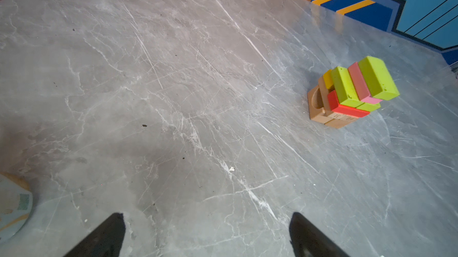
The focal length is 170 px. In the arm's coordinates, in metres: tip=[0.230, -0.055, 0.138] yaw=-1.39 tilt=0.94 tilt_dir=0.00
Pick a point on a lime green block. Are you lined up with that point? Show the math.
Lime green block: at (382, 88)
Where the gripper would land if lowered vertically: (179, 218)
Gap right in the picture ≈ 0.252 m
Gap up in the picture ≈ 0.144 m
Picture right, in the arm's axes = (cos(yaw), sin(yaw)) = (cos(-1.39), sin(-1.39)) = (0.180, -0.984)
Picture up, in the arm's axes = (-sin(yaw), cos(yaw)) = (0.984, 0.180)
Move = gap right × picture right + gap up × picture up = 0.252 × (0.180, -0.984) + 0.144 × (0.984, 0.180) = (0.187, -0.222) m
New position = tip + move = (0.230, -0.055) + (0.187, -0.222) = (0.417, -0.277) m
Distance to move = √(0.187² + (-0.222)²) = 0.290 m
Lined up (within 0.02 m)? 0.290 ≥ 0.02, so no
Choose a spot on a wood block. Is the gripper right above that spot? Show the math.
Wood block: at (365, 97)
Where the gripper would land if lowered vertically: (179, 218)
Gap right in the picture ≈ 0.250 m
Gap up in the picture ≈ 0.143 m
Picture right, in the arm's axes = (cos(yaw), sin(yaw)) = (cos(-1.39), sin(-1.39)) = (0.180, -0.984)
Picture up, in the arm's axes = (-sin(yaw), cos(yaw)) = (0.984, 0.180)
Move = gap right × picture right + gap up × picture up = 0.250 × (0.180, -0.984) + 0.143 × (0.984, 0.180) = (0.186, -0.220) m
New position = tip + move = (0.230, -0.055) + (0.186, -0.220) = (0.416, -0.275) m
Distance to move = √(0.186² + (-0.220)²) = 0.288 m
Lined up (within 0.02 m)? 0.288 ≥ 0.02, so no
